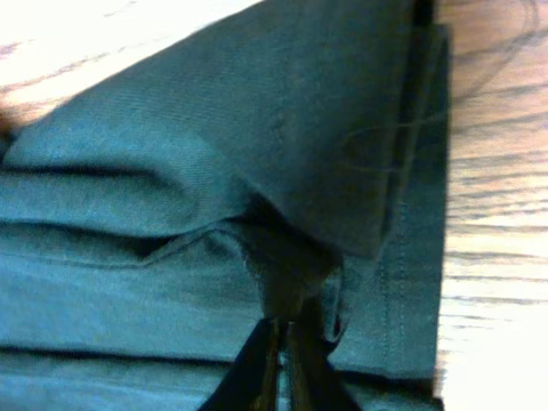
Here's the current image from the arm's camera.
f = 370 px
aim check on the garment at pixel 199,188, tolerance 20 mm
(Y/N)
N
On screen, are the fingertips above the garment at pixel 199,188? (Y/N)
N
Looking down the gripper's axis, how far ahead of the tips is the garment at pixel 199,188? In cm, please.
2.7 cm
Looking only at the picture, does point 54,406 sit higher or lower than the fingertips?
lower
